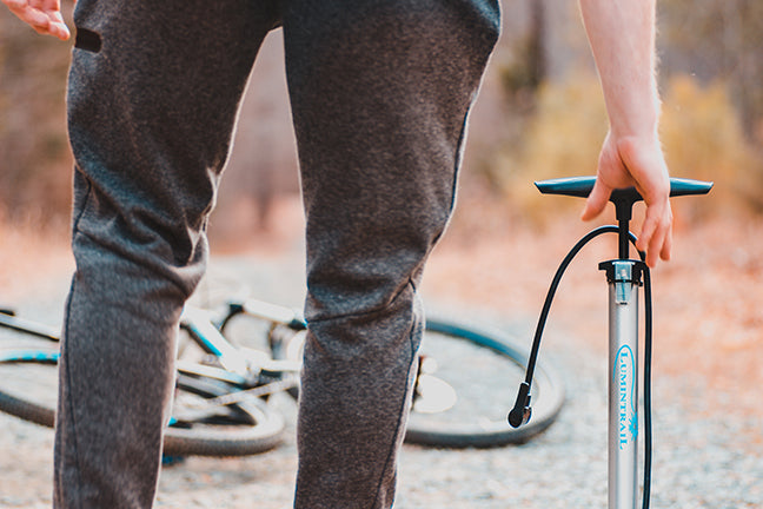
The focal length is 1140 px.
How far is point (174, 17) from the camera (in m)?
1.174
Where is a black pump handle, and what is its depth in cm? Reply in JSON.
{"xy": [617, 196], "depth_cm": 134.0}
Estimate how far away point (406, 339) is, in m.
1.242
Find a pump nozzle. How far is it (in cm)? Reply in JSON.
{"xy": [521, 407], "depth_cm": 138.2}
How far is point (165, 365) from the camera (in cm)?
120.6
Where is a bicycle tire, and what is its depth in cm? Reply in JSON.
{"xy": [471, 387], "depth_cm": 315.8}
